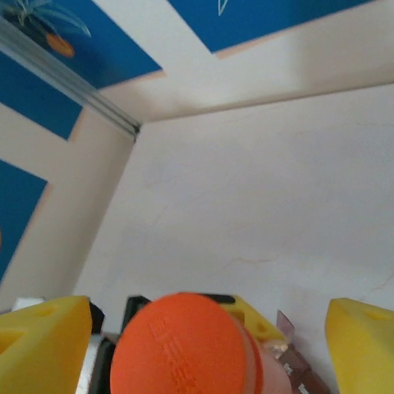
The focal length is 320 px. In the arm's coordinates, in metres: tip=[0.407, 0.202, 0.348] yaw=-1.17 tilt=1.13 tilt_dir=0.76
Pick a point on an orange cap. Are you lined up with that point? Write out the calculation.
Orange cap: at (181, 350)
Where the gripper would land if lowered vertically: (243, 322)
Gap right in the image: about -0.019 m
Gap up in the image: about -0.008 m
Image right, in the arm's axes = (cos(yaw), sin(yaw)) = (cos(-1.17), sin(-1.17)) = (0.390, -0.921)
Image up, in the arm's axes = (-sin(yaw), cos(yaw)) = (0.921, 0.390)
Move = gap right * image right + gap up * image up = -0.019 * (0.390, -0.921) + (-0.008) * (0.921, 0.390) = (-0.015, 0.014) m
New position = tip + move = (0.407, 0.202) + (-0.015, 0.014) = (0.392, 0.216) m
Distance to move = sqrt((-0.015)^2 + 0.014^2) = 0.021 m
Lined up (within 0.02 m)? 0.021 >= 0.02, so no
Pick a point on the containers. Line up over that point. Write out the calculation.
Containers: at (304, 369)
Where the gripper would land if lowered vertically: (243, 322)
Gap right in the image: about -0.095 m (measured parallel to the ground, though from here the point appears right of the landing spot)
Gap up in the image: about 0.001 m
Image right, in the arm's axes = (cos(yaw), sin(yaw)) = (cos(-1.17), sin(-1.17)) = (0.390, -0.921)
Image up, in the arm's axes = (-sin(yaw), cos(yaw)) = (0.921, 0.390)
Move = gap right * image right + gap up * image up = -0.095 * (0.390, -0.921) + 0.001 * (0.921, 0.390) = (-0.036, 0.088) m
New position = tip + move = (0.407, 0.202) + (-0.036, 0.088) = (0.371, 0.290) m
Distance to move = sqrt((-0.036)^2 + 0.088^2) = 0.095 m
Already lined up (within 0.02 m)? 0.095 >= 0.02, so no
